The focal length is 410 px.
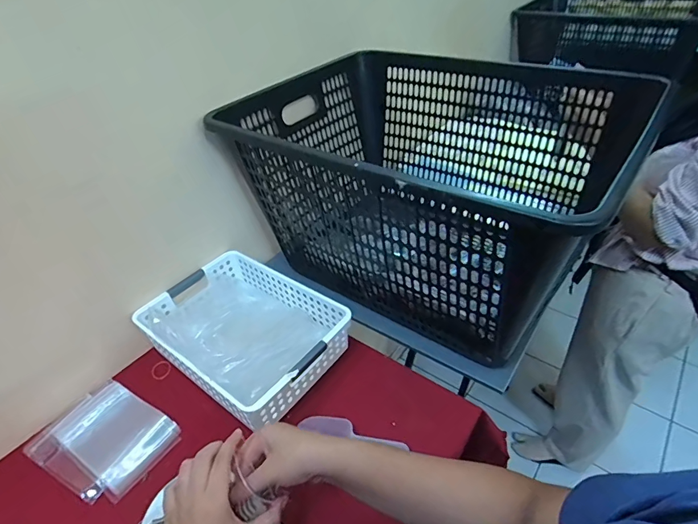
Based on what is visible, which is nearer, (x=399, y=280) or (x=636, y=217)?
(x=399, y=280)

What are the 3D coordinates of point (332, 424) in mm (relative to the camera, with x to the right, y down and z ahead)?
(-22, 214, 543)

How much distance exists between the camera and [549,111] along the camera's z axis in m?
0.700

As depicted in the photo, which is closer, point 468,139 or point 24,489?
point 24,489

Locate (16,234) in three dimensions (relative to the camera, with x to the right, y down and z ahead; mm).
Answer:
(-609, -51, 752)

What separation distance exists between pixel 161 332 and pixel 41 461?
221 millimetres

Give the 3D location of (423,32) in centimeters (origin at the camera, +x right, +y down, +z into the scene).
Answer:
(23.5, -71.8, 128.7)

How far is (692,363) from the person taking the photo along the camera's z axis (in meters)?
1.486

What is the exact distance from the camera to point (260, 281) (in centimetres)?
74.5

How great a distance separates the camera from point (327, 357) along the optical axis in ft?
2.023

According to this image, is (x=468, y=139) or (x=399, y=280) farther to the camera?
(x=468, y=139)

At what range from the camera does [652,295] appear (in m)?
0.818

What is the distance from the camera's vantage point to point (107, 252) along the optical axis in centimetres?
86.7

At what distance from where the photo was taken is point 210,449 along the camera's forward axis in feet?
1.393

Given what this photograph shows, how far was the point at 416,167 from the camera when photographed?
2.924 ft

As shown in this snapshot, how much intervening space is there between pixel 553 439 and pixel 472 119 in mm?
1054

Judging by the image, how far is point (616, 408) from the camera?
1015 millimetres

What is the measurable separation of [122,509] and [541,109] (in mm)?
854

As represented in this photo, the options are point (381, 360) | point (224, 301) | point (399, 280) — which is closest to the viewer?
point (399, 280)

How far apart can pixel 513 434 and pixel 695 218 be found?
96.4cm

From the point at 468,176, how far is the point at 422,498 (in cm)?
62.2

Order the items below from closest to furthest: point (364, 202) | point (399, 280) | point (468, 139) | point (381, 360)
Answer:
point (364, 202) → point (399, 280) → point (381, 360) → point (468, 139)

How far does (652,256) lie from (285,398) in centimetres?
70.7
